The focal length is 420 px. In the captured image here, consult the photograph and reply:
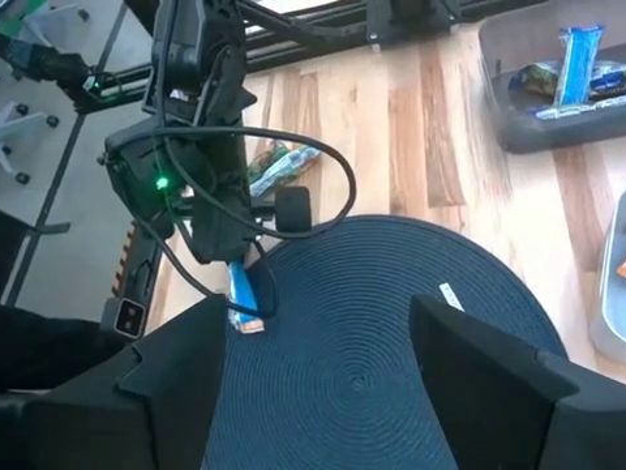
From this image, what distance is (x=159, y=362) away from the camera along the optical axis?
65 millimetres

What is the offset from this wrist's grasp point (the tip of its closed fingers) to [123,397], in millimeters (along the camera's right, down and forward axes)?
(-27, 3, -55)

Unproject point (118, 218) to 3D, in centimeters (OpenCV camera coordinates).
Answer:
(-88.9, -7.4, 184.9)

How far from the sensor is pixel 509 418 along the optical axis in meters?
0.070

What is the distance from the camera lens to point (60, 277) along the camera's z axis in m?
1.808

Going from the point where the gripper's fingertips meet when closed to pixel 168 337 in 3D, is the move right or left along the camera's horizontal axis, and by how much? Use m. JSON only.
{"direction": "left", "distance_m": 0.028}

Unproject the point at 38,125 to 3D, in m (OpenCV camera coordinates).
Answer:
(-1.664, -0.660, 2.415)

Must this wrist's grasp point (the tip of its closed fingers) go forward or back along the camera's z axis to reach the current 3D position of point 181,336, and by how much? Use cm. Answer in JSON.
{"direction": "back", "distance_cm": 3.3}

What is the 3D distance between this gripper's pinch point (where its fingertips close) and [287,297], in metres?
0.391

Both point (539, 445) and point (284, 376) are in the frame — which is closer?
point (539, 445)

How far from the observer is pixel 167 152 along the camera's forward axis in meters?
0.333

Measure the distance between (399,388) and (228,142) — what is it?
0.285 m

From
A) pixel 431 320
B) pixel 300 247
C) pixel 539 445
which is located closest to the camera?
pixel 539 445

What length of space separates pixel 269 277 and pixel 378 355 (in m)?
0.160

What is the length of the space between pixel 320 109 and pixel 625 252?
1.305 feet

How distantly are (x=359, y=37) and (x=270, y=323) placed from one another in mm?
436

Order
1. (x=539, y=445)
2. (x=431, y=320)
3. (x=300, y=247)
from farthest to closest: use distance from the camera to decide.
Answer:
(x=300, y=247) → (x=431, y=320) → (x=539, y=445)

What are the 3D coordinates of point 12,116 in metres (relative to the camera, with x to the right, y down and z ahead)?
(-1.811, -0.711, 2.385)

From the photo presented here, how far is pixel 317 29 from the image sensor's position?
635mm

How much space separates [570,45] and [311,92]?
32.3 centimetres

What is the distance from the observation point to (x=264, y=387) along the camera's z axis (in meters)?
0.457

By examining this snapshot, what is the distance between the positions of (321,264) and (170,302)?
21.1 cm

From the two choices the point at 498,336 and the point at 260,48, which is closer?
the point at 498,336

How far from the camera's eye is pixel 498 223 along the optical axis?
0.462m

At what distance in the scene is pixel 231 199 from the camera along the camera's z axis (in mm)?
403

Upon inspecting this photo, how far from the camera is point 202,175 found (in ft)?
1.211

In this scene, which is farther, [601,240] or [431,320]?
[601,240]
